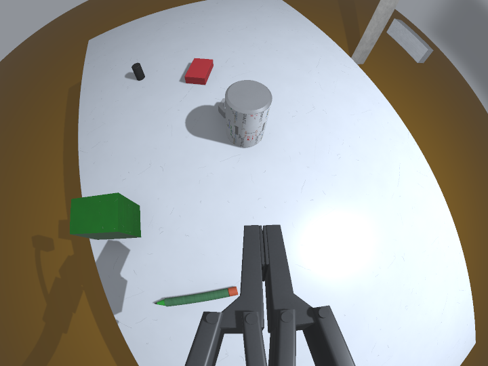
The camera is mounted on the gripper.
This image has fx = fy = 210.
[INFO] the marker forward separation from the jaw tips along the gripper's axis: 3.2 cm.
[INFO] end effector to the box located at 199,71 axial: 43.1 cm.
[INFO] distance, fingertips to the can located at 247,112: 22.7 cm.
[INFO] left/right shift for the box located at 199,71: 10.8 cm left.
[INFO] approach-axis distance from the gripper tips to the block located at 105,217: 9.5 cm.
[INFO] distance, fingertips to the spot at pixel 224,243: 24.0 cm.
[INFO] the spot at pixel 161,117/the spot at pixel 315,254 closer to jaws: The spot at pixel 315,254.
